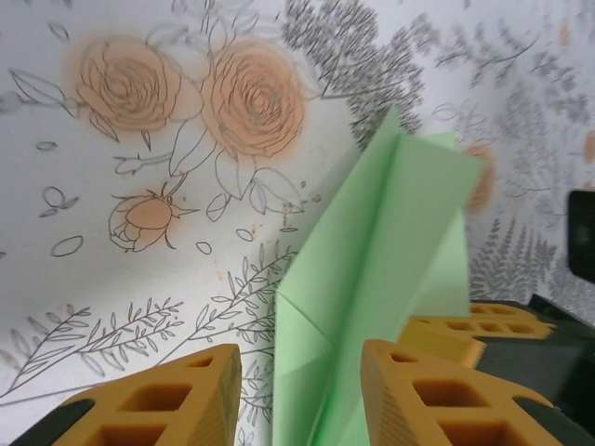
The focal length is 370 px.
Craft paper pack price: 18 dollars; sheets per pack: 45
Input: Compare the depth of the surface at (430, 127) and the plane at (381, 269). Which is farther? Use a full sentence.
Output: Comparing how far the surface at (430, 127) and the plane at (381, 269) are from the camera, the farther is the surface at (430, 127).
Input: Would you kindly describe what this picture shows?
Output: The picture shows a folded light green paper, resembling a paper plane, on a white floral-patterned surface, with yellow-orange and black gripper parts at the edges of the view.
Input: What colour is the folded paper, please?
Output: The folded paper is light green.
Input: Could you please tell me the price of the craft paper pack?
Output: The craft paper pack costs 18 dollars.
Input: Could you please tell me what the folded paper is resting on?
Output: The folded paper is on a white surface printed with flowers and leaves.
Input: Am I right that the surface at (587, 233) is closer to the camera than the surface at (147, 321), or not?
Output: No
Input: Find the distance between the surface at (274, 150) and the surface at (587, 233). Use a full sentence.
Output: The distance from the surface at (274, 150) to the surface at (587, 233) is 14.6 centimetres.
